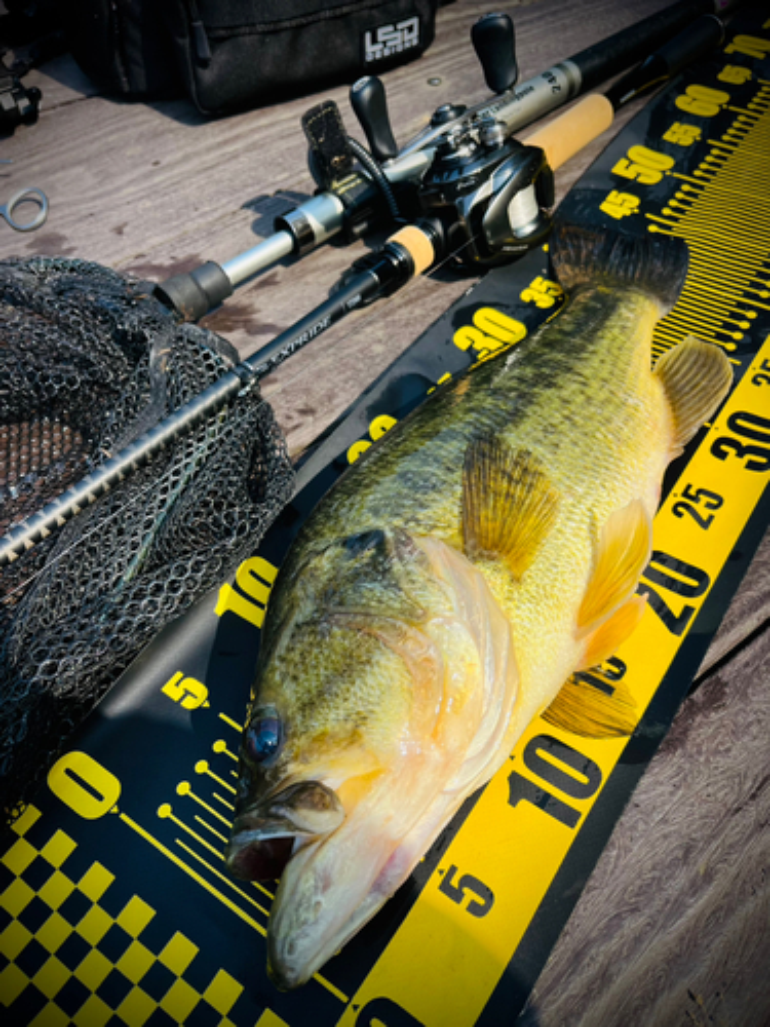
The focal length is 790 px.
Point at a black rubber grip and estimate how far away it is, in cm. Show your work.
Pixel: (196, 290)
Edges: (161, 300), (231, 282)
Span in pixels = sqrt((231 - 161)^2 + (300 - 282)^2) = 72 px
Actual span ≈ 4.5 cm
Depth = focal length * actual span / span in pixels = 790 * 4.5 / 72 = 49.4 cm
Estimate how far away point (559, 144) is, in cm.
57.5
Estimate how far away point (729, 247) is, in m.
0.54
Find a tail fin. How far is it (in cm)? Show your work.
Pixel: (619, 259)
Edges: (549, 247), (686, 272)
Span in pixels = sqrt((686 - 549)^2 + (272 - 247)^2) = 139 px
Actual span ≈ 8.8 cm
Depth = focal length * actual span / span in pixels = 790 * 8.8 / 139 = 50.0 cm
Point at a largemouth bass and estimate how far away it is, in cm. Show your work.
Pixel: (460, 596)
Edges: (270, 966), (676, 245)
Span in pixels = sqrt((676 - 270)^2 + (966 - 245)^2) = 827 px
Actual span ≈ 36.5 cm
Depth = focal length * actual span / span in pixels = 790 * 36.5 / 827 = 34.9 cm
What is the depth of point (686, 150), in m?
0.61
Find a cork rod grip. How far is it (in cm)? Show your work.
Pixel: (573, 130)
Edges: (545, 150), (610, 103)
Span in pixels = sqrt((610 - 545)^2 + (150 - 103)^2) = 80 px
Actual span ≈ 6.1 cm
Depth = focal length * actual span / span in pixels = 790 * 6.1 / 80 = 60.2 cm
